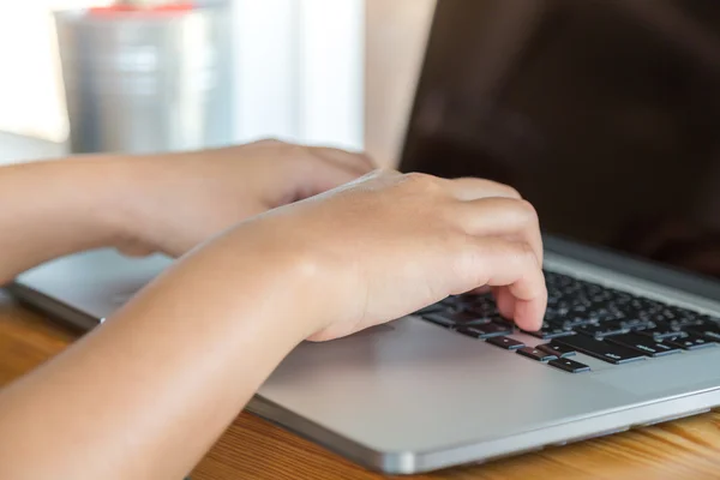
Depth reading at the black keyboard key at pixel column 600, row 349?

Somewhere near 0.575 m.

